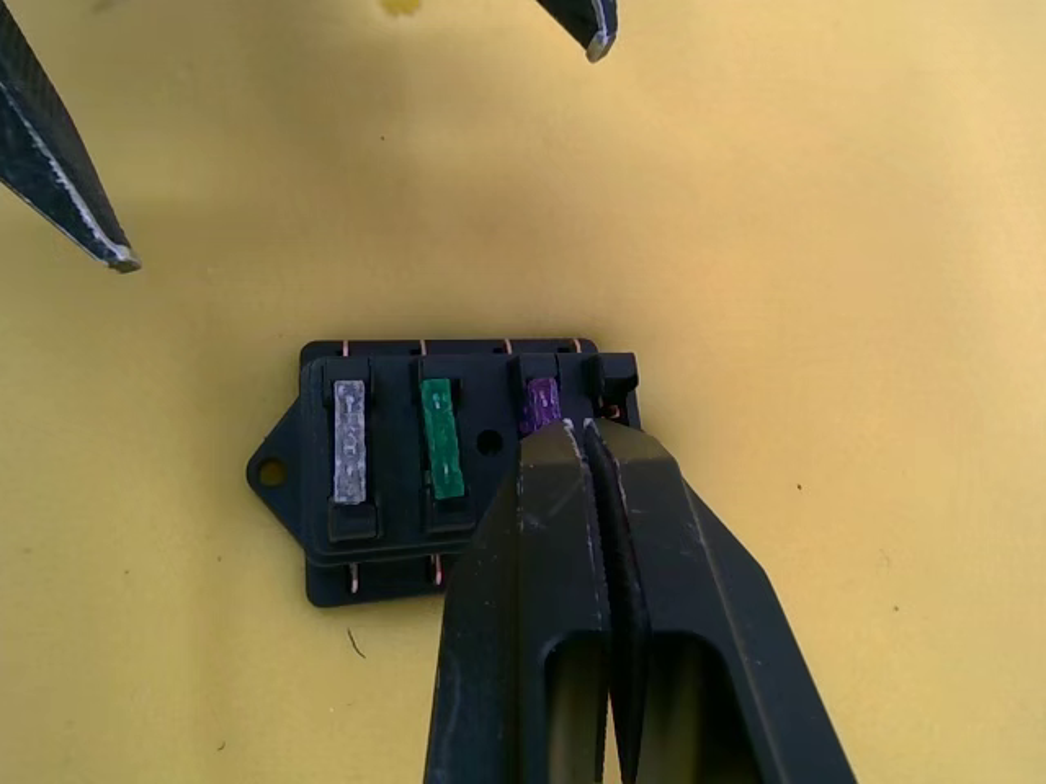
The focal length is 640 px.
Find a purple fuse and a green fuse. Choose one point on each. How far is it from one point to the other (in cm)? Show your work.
Purple fuse: pixel (543, 392), depth ≈ 12.6 cm
Green fuse: pixel (442, 432), depth ≈ 11.9 cm
Difference across the image ≈ 2.0 cm
Depth difference = 12.6 − 11.9 = 0.7 cm
Distance = √(difference across the image² + depth difference²) = √(2.0² + 0.7²) = 2.1 cm
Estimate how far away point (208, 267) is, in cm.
12.6
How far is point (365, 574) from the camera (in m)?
0.117
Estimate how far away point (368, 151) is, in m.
0.140
